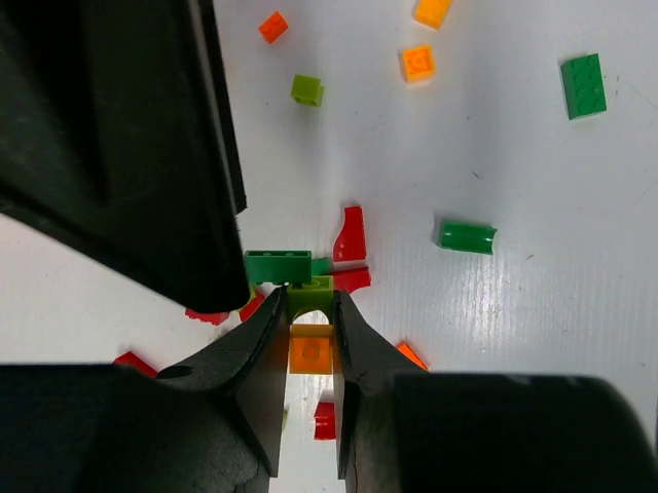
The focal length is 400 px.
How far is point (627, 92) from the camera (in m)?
0.23
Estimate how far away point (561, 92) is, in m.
0.23
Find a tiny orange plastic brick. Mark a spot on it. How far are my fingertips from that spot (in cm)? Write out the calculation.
Where the fingertips would meet: at (311, 297), depth ≈ 14.9 cm
Tiny orange plastic brick: at (416, 59), depth ≈ 23.0 cm
Forward = object depth − fingertip depth = 23.0 − 14.9 = 8.1 cm
Right of the fingertips ≈ 5.7 cm
Down from the fingertips ≈ -12.7 cm
Total distance = √(forward² + right² + down²) = √(8.1² + 5.7² + (-12.7)²) = 16.1 cm
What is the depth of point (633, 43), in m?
0.22
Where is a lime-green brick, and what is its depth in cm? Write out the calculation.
Pixel: (312, 297)
Edge pixels: (288, 299), (332, 299)
Apparent span = 332 − 288 = 44 px
True span ≈ 1.5 cm
Distance = focal length × true span ÷ apparent span = 400 × 1.5 ÷ 44 = 13.6 cm
